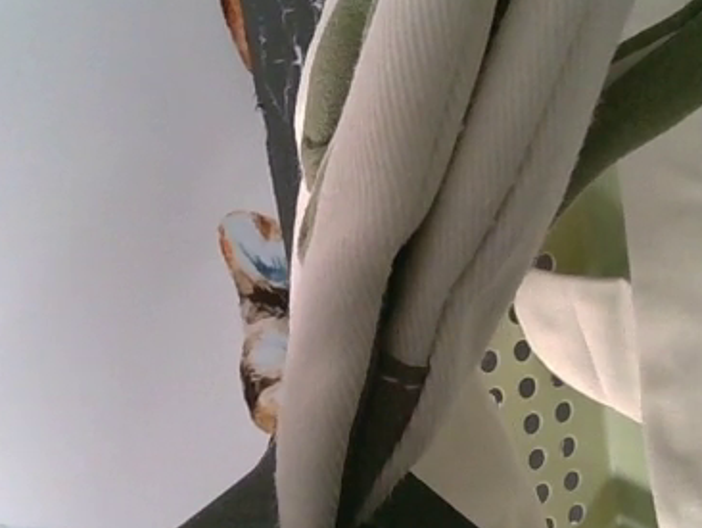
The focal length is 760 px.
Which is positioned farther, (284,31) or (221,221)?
(221,221)

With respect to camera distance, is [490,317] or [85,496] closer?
[490,317]

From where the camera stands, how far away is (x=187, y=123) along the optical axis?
0.598m

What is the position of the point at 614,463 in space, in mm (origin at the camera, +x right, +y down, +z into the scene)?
(108, 81, 301)

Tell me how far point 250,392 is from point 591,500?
38.0 cm

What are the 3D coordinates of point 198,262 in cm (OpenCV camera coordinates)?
(-12.3, -0.1, 60.9)

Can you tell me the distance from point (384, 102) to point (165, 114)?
54.6 cm

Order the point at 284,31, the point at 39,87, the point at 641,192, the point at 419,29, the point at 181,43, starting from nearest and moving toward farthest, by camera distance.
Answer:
the point at 419,29, the point at 641,192, the point at 284,31, the point at 39,87, the point at 181,43

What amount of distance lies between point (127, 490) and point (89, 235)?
0.672 feet

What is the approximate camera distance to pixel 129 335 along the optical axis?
58.5 centimetres

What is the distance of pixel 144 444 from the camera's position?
59.5 cm

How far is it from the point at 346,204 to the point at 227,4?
0.575 metres

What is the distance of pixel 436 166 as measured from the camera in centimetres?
7.5

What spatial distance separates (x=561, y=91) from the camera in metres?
0.078

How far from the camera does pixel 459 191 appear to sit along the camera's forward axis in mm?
77

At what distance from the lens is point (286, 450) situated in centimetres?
7.9

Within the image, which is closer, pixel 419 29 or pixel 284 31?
pixel 419 29

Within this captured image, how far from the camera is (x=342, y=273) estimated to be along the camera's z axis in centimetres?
7.5

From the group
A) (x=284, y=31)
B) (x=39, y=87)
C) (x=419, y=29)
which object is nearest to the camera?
(x=419, y=29)

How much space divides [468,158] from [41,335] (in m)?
0.538

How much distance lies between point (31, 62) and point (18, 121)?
0.043 metres

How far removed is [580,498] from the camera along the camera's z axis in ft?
0.994

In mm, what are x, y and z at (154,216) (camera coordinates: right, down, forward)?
(-153, -37, 589)
